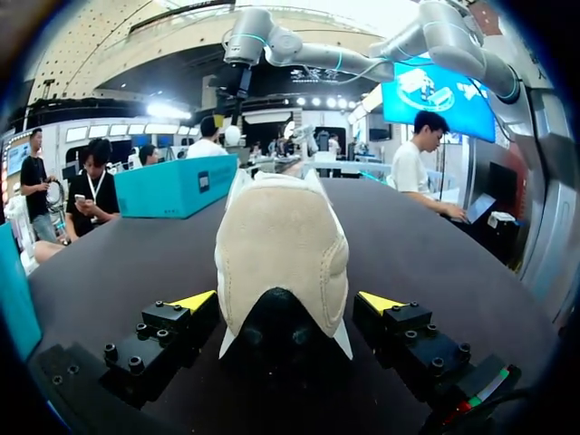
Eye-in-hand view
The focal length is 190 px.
Distance from point (x=149, y=103) to point (x=265, y=167) in m? Just the number.
5.73

What depth does the camera see point (x=275, y=270) at in m? Just the number.
0.08

Work out how far point (x=265, y=167) is from the camera's viewpoint. I need it in m. Just the number.
2.58

Ranking point (x=253, y=335) and point (x=302, y=76) by distance from the camera, which comes out farther?
point (x=302, y=76)

